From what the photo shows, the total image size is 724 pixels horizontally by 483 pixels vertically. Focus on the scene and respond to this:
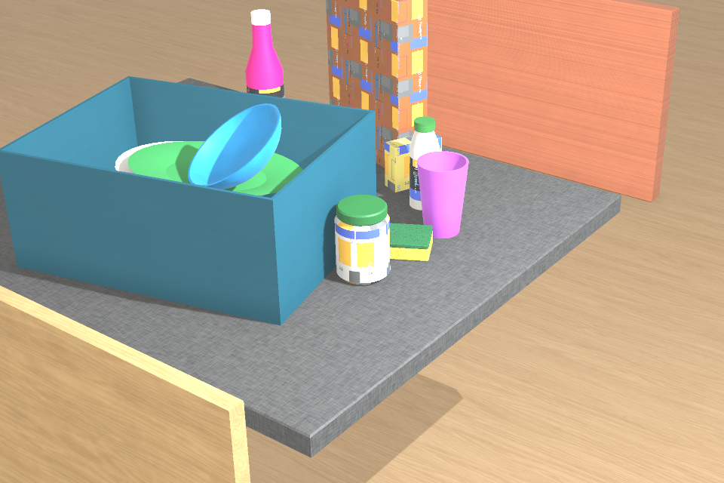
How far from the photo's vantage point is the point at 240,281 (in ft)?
4.579

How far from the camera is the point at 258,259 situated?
53.91 inches

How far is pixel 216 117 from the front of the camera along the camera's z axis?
65.77 inches

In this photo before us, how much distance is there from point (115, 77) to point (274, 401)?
3332 mm

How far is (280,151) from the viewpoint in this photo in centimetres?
165.1

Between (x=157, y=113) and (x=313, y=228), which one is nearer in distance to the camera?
(x=313, y=228)

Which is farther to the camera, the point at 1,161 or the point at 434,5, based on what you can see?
the point at 434,5

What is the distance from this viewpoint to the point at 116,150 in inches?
67.16

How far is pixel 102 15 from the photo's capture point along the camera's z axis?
511.2 centimetres

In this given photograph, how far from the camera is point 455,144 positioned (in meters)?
3.692

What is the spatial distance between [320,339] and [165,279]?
0.222 m

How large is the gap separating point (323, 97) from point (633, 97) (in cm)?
128.9

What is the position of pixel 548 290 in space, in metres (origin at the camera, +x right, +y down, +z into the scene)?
(0.472, 0.123, 2.899)

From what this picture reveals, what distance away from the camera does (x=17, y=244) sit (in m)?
1.527

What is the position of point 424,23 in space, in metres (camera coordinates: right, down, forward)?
(0.092, -0.322, 1.691)

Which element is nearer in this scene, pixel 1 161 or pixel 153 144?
pixel 1 161

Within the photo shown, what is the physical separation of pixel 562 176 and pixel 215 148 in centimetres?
211.2
